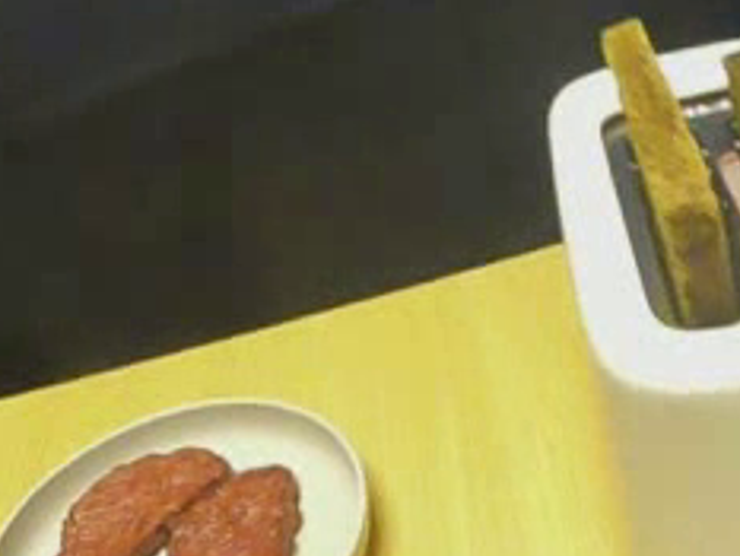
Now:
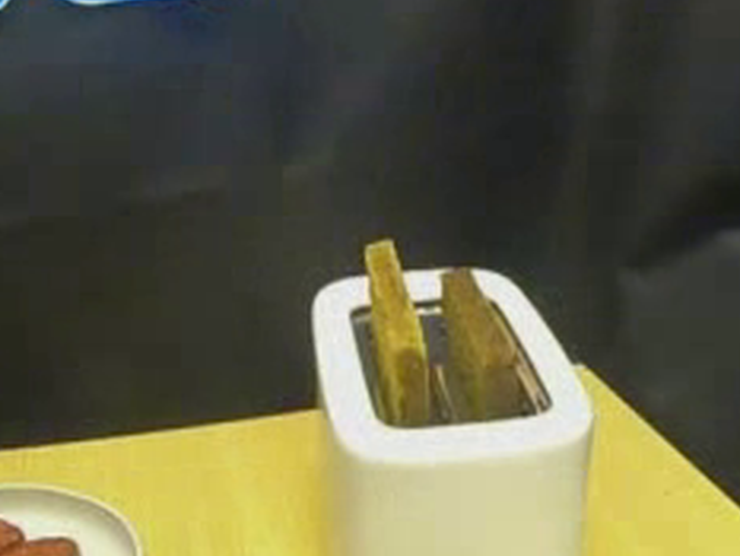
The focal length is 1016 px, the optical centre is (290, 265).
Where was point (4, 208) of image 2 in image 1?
[161, 56]
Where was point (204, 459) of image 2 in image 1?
[446, 327]
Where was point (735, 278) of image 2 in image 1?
out of view
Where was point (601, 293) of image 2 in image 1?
out of view
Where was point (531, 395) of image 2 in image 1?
out of view
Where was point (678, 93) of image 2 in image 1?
out of view
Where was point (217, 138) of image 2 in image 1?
out of view
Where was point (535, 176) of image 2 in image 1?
out of view
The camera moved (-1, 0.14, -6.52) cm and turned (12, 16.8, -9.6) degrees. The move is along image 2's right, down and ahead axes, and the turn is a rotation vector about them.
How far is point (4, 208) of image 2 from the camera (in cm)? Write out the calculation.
Match in image 1: (161, 56)
Lens distortion: too large to triangulate
Estimated depth ≈ 30.0 cm
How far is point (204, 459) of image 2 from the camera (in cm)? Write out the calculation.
Match in image 1: (446, 327)
Lens distortion: too large to triangulate
Estimated depth ≈ 26.7 cm
